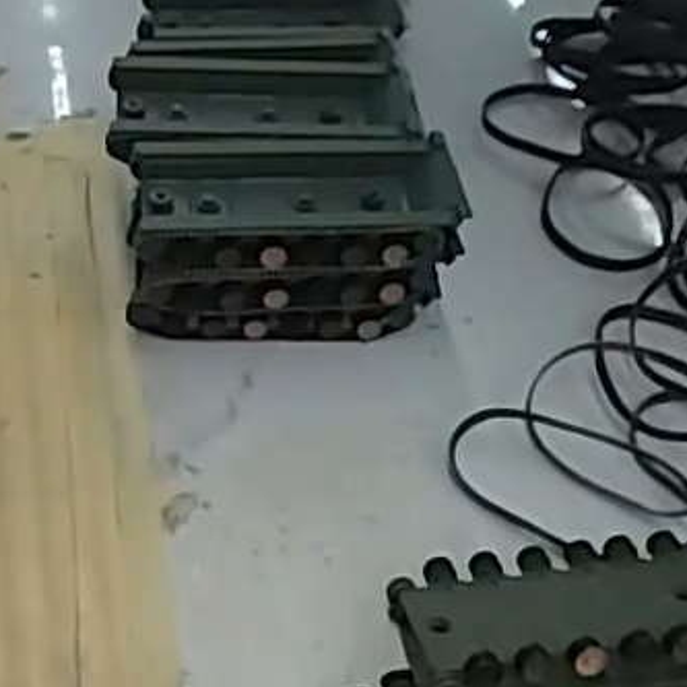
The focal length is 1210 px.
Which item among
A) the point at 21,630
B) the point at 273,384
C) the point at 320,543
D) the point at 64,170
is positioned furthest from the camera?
the point at 64,170

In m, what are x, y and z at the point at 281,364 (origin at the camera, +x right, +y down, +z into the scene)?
(-0.020, 0.007, 0.393)

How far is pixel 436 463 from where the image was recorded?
36.6 centimetres

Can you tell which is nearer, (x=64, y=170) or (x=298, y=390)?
(x=298, y=390)

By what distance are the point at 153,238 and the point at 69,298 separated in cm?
5.5

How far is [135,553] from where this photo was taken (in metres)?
0.326

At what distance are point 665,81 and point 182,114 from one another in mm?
218

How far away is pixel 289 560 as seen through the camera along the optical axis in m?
0.334

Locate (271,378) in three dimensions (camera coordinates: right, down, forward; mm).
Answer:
(-23, 11, 387)

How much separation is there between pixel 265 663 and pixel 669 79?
1.048 ft

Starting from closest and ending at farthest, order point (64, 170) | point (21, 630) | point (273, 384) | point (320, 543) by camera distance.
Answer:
point (21, 630) → point (320, 543) → point (273, 384) → point (64, 170)

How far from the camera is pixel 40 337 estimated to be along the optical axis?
14.66 inches

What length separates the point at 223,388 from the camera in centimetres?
37.7

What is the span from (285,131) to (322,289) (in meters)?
0.057

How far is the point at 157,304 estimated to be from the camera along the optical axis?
37.4 cm

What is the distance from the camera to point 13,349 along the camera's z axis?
1.211 feet

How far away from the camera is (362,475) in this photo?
1.174 ft

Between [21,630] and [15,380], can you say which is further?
[15,380]

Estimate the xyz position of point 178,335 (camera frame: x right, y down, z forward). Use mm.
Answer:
(-54, -3, 390)

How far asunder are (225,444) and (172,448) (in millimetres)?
17

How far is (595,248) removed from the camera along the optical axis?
17.90 inches

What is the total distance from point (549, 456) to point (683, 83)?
21.8cm
